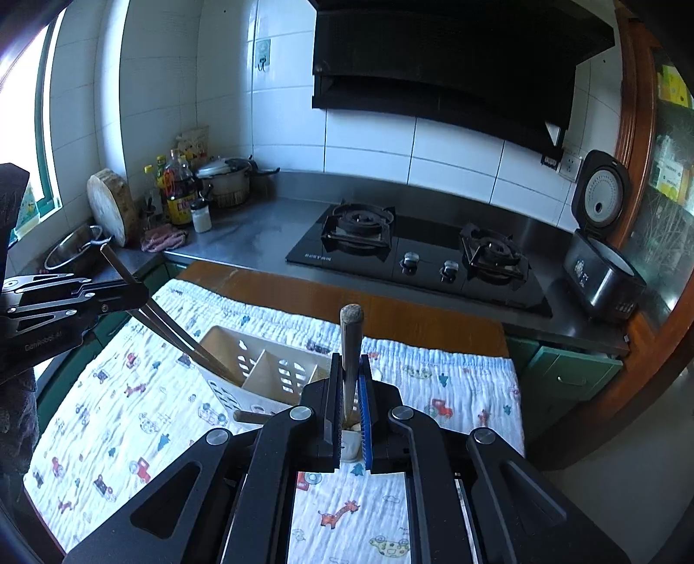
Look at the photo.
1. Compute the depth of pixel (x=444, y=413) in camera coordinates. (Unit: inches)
14.0
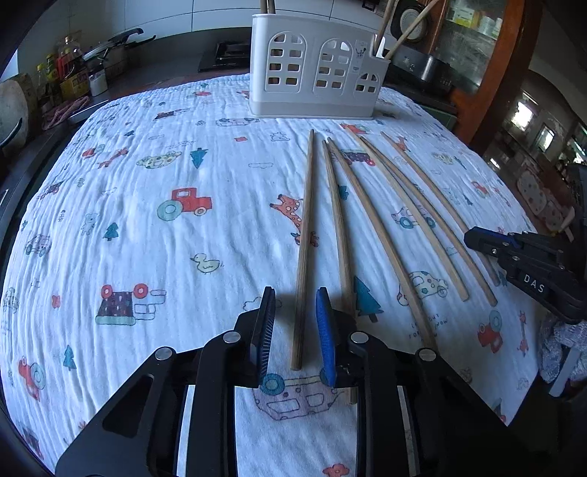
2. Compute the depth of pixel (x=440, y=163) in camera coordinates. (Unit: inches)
10.5
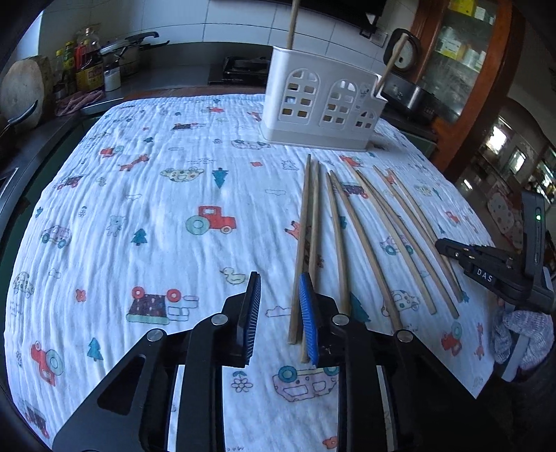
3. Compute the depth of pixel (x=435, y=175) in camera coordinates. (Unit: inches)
15.6
